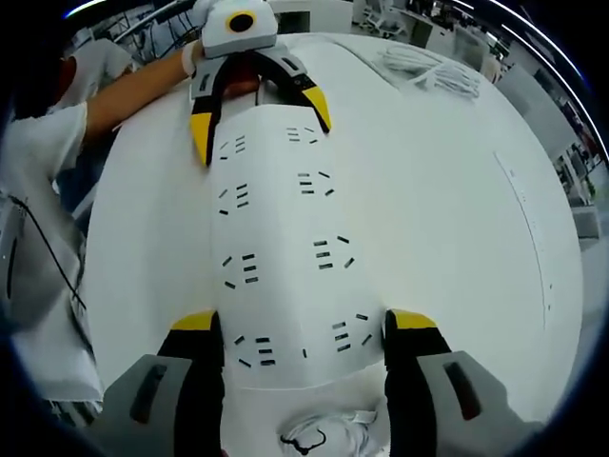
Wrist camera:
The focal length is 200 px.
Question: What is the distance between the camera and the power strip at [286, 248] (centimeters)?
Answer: I'd say 10.8 cm.

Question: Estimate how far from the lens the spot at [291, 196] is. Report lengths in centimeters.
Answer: Approximately 12.2 cm.

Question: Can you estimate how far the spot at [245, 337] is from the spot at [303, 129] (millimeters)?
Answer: Around 152 mm, point to point.

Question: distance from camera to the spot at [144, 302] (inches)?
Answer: About 4.9 in.

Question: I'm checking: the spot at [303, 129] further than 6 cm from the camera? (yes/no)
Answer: yes

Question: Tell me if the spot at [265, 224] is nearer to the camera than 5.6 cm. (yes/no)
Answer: no

